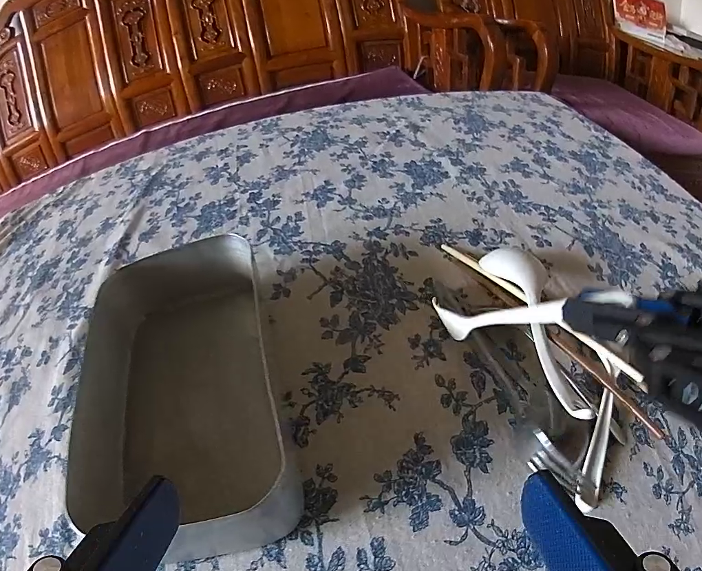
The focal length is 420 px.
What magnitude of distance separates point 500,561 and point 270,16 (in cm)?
135.8

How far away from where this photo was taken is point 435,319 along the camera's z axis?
0.969 ft

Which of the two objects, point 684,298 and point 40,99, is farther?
point 40,99

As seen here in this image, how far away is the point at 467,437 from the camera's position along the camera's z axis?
226mm

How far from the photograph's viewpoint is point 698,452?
0.625 feet

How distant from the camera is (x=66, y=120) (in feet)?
3.531

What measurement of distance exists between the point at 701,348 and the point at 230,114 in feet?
3.762

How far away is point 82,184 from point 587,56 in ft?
5.253

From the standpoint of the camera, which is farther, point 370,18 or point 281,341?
point 370,18

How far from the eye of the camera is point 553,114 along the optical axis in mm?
609

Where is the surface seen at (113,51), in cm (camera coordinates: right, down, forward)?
(-71.6, -76.2, 101.7)

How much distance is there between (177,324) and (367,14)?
1.205 meters

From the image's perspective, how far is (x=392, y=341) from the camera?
284 millimetres

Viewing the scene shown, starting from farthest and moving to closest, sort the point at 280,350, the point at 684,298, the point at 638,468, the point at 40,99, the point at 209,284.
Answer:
the point at 40,99 → the point at 209,284 → the point at 280,350 → the point at 638,468 → the point at 684,298

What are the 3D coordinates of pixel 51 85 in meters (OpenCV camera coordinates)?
(-0.949, -0.701, 1.009)

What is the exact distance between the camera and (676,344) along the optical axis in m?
0.118

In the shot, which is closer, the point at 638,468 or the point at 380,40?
the point at 638,468

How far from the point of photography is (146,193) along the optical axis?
509 mm

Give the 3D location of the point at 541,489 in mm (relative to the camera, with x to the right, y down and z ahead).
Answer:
(52, 53, 96)

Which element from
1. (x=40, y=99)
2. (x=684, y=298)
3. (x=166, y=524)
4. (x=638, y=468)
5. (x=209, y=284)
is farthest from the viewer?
(x=40, y=99)

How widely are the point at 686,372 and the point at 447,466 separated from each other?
145mm

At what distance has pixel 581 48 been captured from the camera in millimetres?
1209

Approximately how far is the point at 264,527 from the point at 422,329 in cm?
17.0
